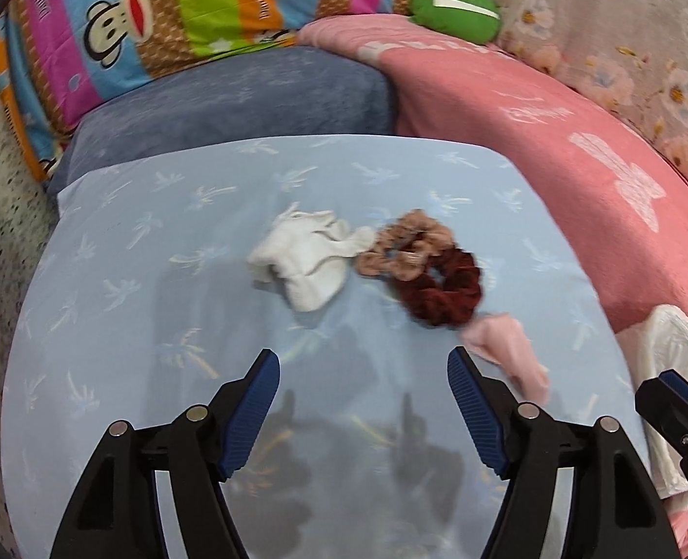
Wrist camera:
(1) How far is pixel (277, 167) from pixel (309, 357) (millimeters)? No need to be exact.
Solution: Approximately 216 mm
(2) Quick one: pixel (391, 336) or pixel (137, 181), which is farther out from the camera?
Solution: Pixel (137, 181)
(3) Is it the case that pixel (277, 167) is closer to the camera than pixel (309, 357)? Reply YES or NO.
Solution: NO
